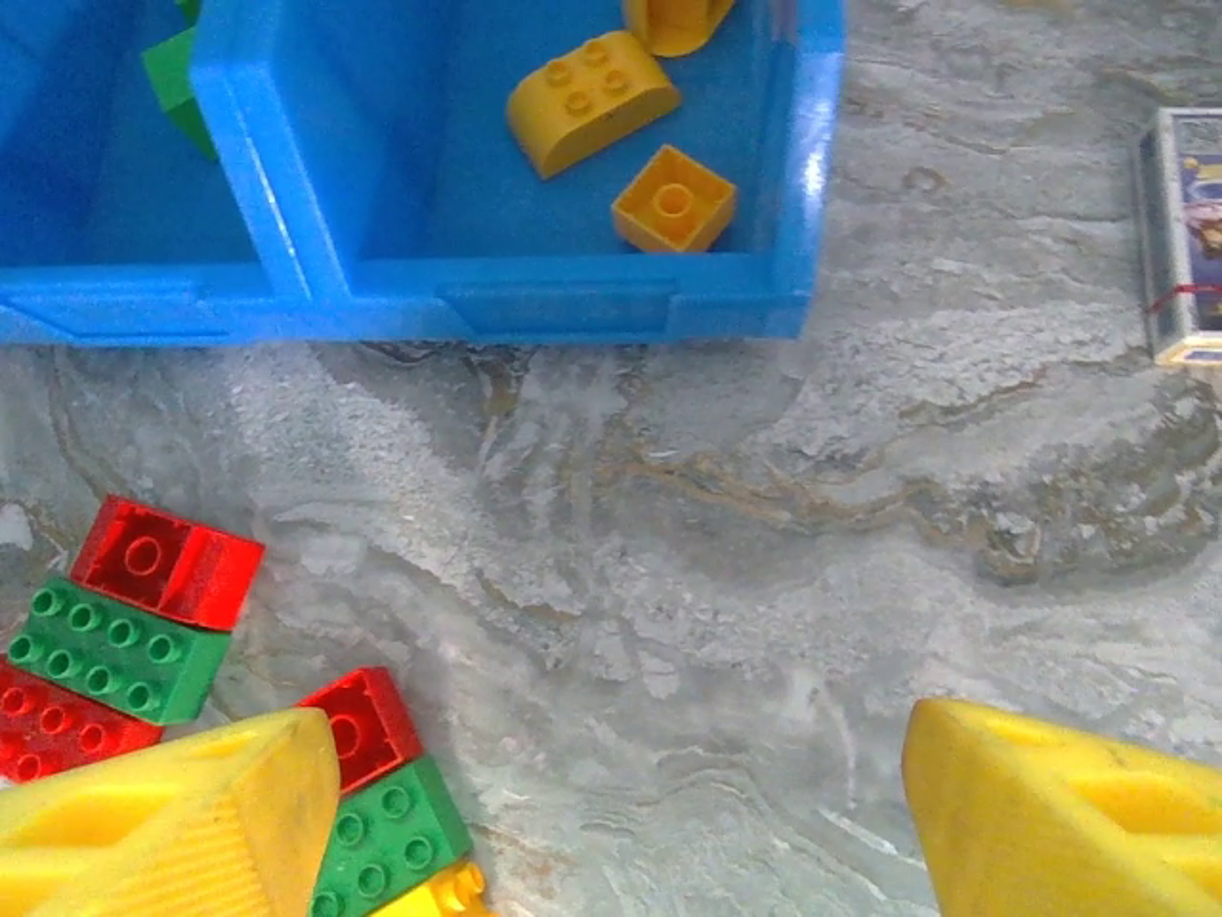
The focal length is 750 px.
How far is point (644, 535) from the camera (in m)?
0.260
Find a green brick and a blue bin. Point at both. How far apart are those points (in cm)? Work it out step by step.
Green brick: pixel (142, 663), depth ≈ 24.8 cm
Blue bin: pixel (375, 209), depth ≈ 24.4 cm
Offset in the image plane ≈ 17.1 cm
Depth offset = 24.8 - 24.4 = 0.4 cm
Total distance = √(offset in the image plane² + depth offset²) = √(17.1² + 0.4²) = 17.1 cm
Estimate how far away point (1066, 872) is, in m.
0.062
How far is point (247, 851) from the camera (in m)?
0.073
